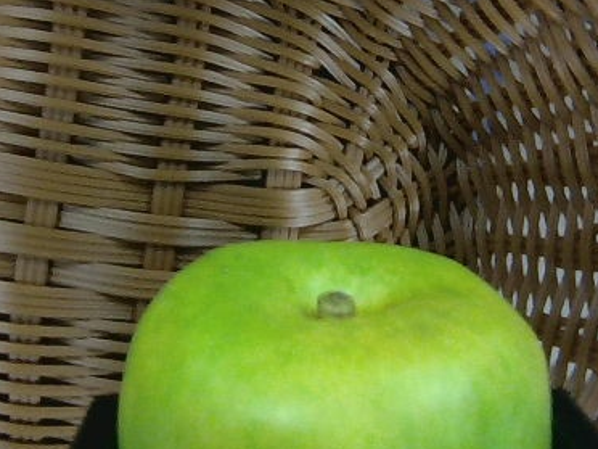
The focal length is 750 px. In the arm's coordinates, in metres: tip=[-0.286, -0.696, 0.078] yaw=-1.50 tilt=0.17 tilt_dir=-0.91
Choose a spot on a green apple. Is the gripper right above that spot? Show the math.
Green apple: pixel (319, 390)
Where the gripper would land: (325, 419)
Gap right in the image: about -0.010 m
Gap up in the image: about 0.021 m
Image right, in the arm's axes = (cos(yaw), sin(yaw)) = (cos(-1.50), sin(-1.50)) = (0.071, -0.997)
Image up, in the arm's axes = (-sin(yaw), cos(yaw)) = (0.997, 0.071)
Move = gap right * image right + gap up * image up = -0.010 * (0.071, -0.997) + 0.021 * (0.997, 0.071) = (0.020, 0.011) m
Target = tip + move = (-0.286, -0.696) + (0.020, 0.011) = (-0.266, -0.685) m
Length of the move = sqrt(0.020^2 + 0.011^2) = 0.023 m
Lined up (within 0.02 m)? 0.023 >= 0.02, so no
